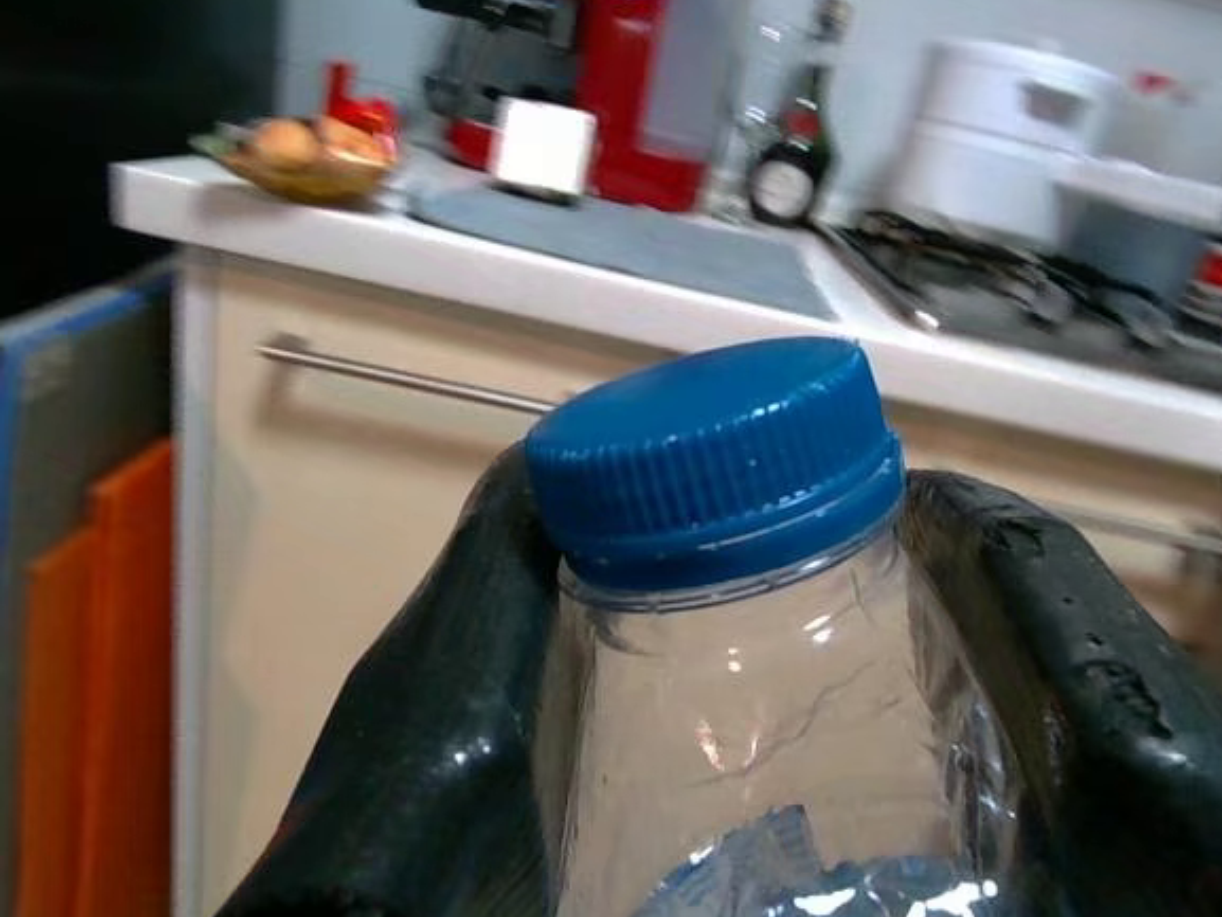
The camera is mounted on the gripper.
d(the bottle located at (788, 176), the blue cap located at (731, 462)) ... 34 inches.
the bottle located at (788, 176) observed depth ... 35 inches.
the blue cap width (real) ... 1 inch.
